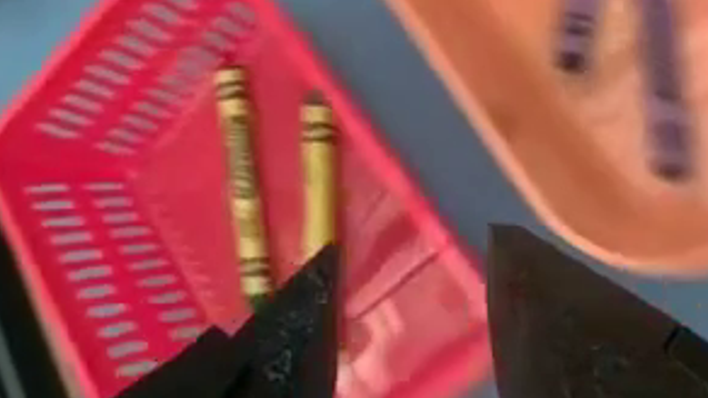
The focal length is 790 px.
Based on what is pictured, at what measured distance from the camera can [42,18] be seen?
33.1cm

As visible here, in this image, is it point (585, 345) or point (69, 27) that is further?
point (69, 27)

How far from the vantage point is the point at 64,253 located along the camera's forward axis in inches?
10.12

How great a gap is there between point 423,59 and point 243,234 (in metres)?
0.08

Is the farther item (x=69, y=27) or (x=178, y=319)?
(x=69, y=27)

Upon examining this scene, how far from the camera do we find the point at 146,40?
0.26 metres

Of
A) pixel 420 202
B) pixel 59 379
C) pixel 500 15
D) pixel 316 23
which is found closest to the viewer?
pixel 420 202

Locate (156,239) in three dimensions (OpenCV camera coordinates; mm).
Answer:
(-73, 14, 290)

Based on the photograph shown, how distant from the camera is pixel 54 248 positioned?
0.26 m

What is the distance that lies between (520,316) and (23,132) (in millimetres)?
216

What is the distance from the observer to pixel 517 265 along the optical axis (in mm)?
92

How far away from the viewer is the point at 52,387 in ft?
1.01

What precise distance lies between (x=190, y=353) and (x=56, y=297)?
7.59 inches

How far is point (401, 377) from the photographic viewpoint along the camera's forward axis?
0.24m

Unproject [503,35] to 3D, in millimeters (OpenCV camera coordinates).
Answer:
(44, -49, 234)

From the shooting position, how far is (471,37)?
22.7 centimetres

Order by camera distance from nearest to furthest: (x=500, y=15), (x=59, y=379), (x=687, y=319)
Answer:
(x=687, y=319) → (x=500, y=15) → (x=59, y=379)

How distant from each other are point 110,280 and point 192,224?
0.04 meters

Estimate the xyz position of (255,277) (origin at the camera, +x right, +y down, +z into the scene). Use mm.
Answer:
(-33, 26, 266)

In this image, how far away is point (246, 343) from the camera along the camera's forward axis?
0.07 meters

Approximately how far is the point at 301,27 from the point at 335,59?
19 millimetres

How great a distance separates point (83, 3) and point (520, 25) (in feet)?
0.62
